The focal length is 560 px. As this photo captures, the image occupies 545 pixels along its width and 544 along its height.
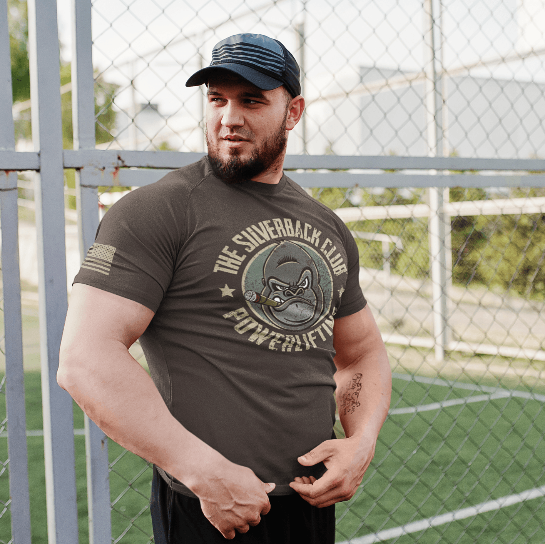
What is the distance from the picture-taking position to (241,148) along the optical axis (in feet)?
4.90

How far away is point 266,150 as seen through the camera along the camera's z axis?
1.53m

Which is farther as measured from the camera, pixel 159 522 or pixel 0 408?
pixel 0 408

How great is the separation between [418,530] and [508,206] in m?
1.95

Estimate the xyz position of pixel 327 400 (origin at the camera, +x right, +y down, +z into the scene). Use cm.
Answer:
(16, 36, 159)

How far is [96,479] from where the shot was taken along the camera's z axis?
5.68ft

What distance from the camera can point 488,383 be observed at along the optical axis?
267 inches

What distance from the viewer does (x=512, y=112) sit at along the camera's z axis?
65.8 feet

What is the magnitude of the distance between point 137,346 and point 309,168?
25.0 feet

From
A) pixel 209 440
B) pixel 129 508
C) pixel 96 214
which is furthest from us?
pixel 129 508

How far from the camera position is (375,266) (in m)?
9.49

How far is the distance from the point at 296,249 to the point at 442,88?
5.28m

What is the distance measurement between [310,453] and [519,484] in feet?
10.3

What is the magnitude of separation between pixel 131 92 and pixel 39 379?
3979 mm

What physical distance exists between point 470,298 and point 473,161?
1040 cm

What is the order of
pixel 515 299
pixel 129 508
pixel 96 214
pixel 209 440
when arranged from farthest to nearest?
1. pixel 515 299
2. pixel 129 508
3. pixel 96 214
4. pixel 209 440

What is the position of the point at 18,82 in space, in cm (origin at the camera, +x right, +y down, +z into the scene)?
(-938, -702, 2086)

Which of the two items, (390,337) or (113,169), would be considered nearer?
(113,169)

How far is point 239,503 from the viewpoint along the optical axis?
128 cm

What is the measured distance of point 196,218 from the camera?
1392mm

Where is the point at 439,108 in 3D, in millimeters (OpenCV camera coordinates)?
(1869, -1830, 6312)

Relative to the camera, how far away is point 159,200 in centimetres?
135

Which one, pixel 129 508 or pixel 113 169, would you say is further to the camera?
pixel 129 508
